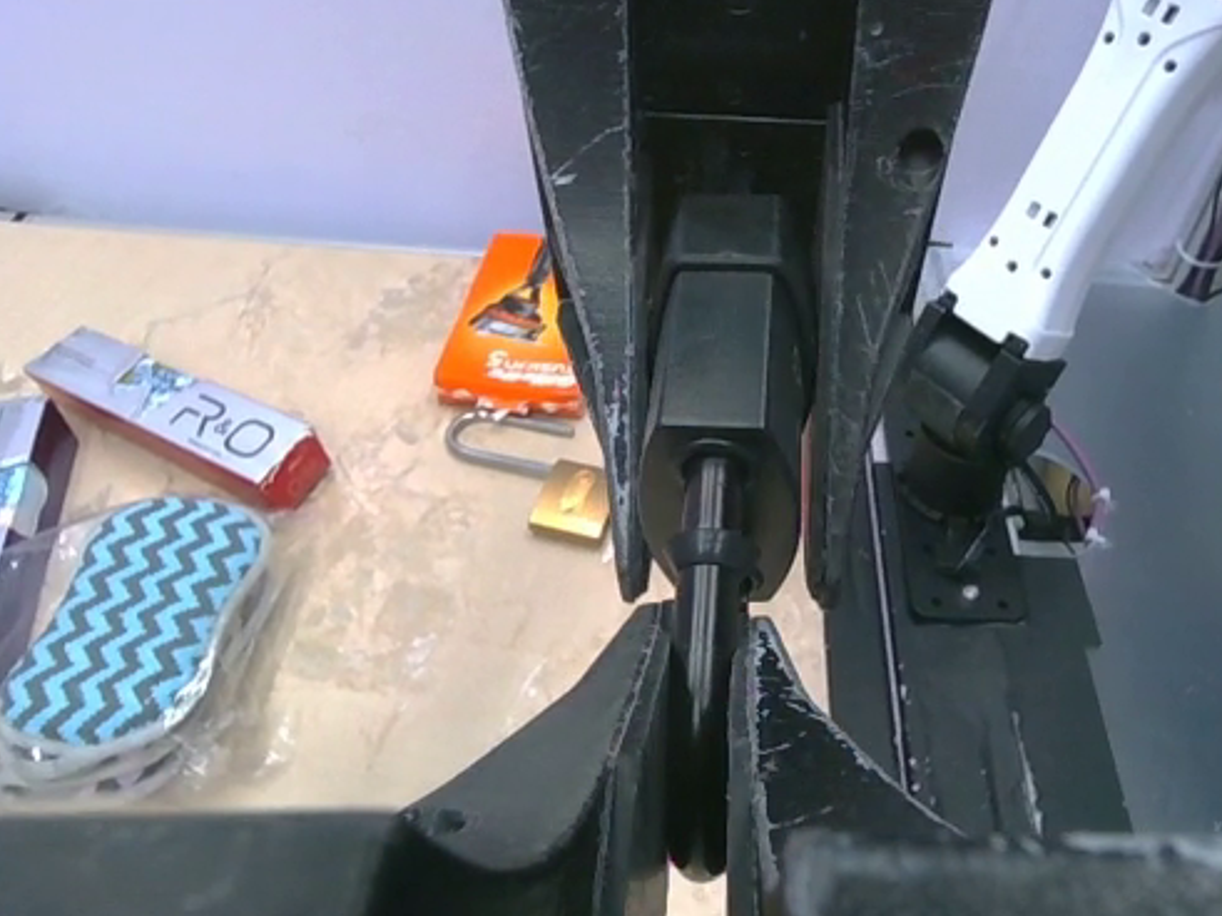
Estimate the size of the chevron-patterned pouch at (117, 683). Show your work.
Physical size ≈ 15.8 cm
Edges: (54, 793), (224, 500)
Size in the image = √((224 − 54)² + (793 − 500)²) = 339 px
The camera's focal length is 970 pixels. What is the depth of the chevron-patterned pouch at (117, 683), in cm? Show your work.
Distance from the camera = focal length × physical size ÷ size in the image = 970 × 15.8 ÷ 339 = 45.2 cm
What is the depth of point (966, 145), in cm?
77.3
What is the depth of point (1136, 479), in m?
0.670
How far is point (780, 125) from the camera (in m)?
0.176
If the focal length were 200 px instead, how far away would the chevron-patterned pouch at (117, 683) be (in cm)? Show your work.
Distance from the camera = focal length × physical size ÷ size in the image = 200 × 15.8 ÷ 339 = 9.3 cm
